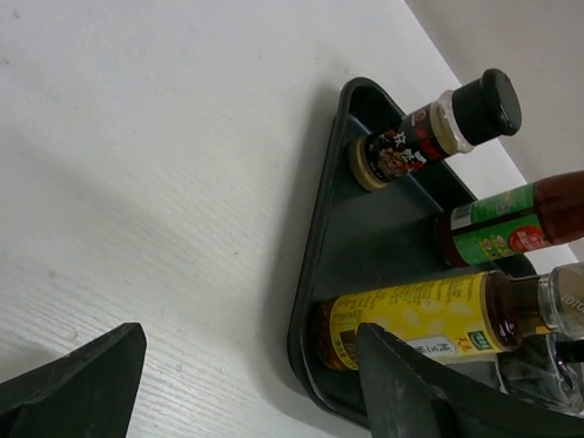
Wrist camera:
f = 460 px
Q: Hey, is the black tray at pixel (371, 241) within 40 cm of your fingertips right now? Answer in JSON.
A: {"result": true}
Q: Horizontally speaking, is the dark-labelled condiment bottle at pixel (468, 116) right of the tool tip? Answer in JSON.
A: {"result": true}
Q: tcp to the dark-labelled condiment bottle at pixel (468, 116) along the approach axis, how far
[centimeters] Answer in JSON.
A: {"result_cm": 16.3}
